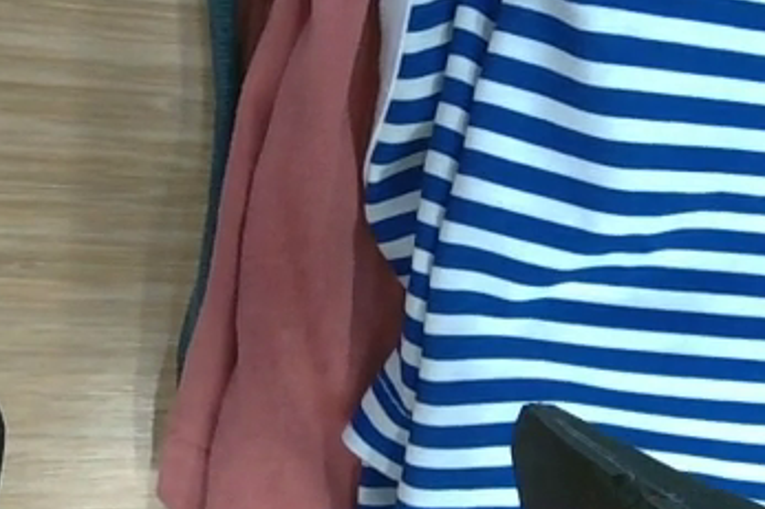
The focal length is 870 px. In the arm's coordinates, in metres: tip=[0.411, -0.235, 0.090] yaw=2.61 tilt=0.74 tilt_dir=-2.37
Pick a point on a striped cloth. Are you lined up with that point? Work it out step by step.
Striped cloth: pixel (675, 170)
Going straight down, the gripper lands at: (210, 355)
Error right in the image ≈ 0.088 m
Error up in the image ≈ 0.044 m
Image right, in the arm's axes = (cos(yaw), sin(yaw)) = (cos(2.61), sin(2.61)) = (-0.862, 0.507)
Image up, in the arm's axes = (-sin(yaw), cos(yaw)) = (-0.507, -0.862)
Move = error right * image right + error up * image up = 0.088 * (-0.862, 0.507) + 0.044 * (-0.507, -0.862) = (-0.098, 0.007) m
New position = tip + move = (0.411, -0.235) + (-0.098, 0.007) = (0.313, -0.228) m
Length of the move = sqrt((-0.098)^2 + 0.007^2) = 0.098 m
Lined up (within 0.02 m)? 0.098 >= 0.02, so no
